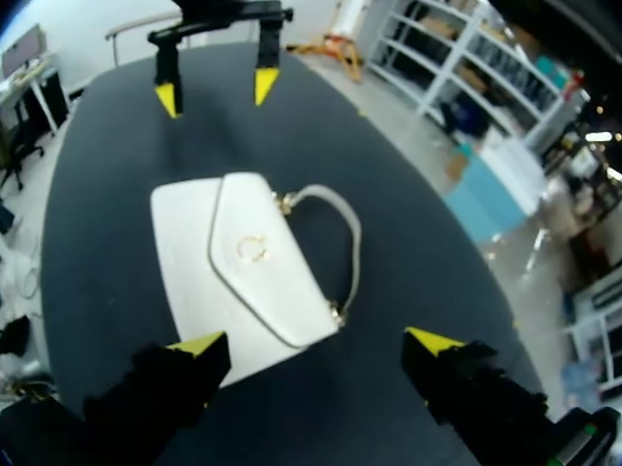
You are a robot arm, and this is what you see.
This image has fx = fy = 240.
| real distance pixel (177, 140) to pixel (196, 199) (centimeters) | 19.9 |
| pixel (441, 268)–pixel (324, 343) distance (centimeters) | 22.4 |
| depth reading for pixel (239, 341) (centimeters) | 17.2 |
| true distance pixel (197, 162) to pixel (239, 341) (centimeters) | 27.3 |
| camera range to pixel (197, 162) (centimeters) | 32.8 |
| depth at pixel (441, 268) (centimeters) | 33.9 |
